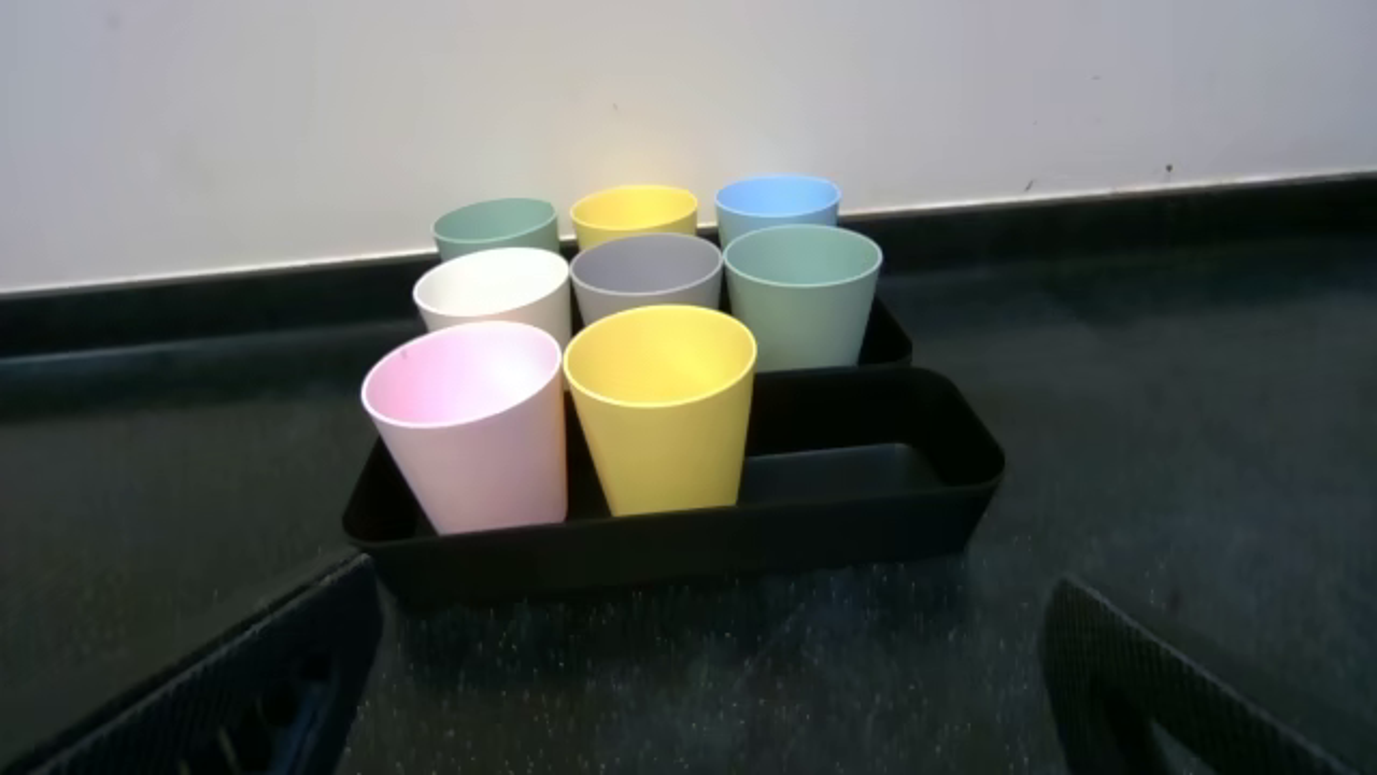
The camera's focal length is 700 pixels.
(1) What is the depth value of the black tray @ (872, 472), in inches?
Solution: approximately 13.9 in
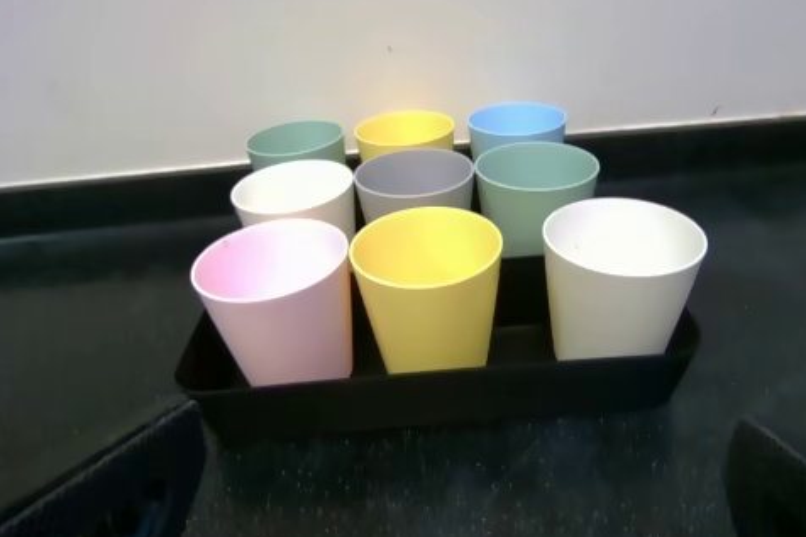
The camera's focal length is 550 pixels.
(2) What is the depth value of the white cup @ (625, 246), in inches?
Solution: approximately 13.0 in
